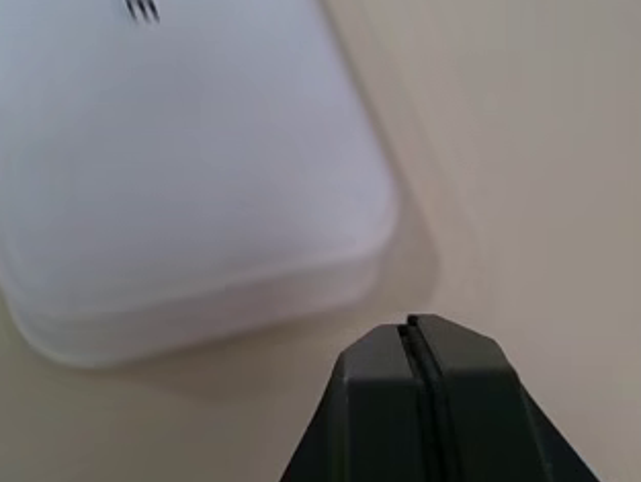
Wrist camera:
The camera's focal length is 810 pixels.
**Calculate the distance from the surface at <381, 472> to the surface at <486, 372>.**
1.5 cm

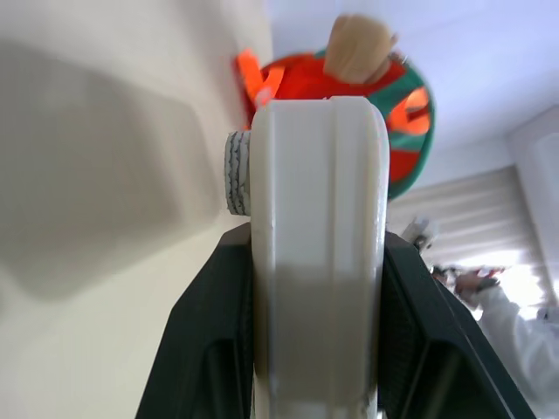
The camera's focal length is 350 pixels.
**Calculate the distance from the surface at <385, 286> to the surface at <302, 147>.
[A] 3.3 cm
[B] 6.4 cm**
A

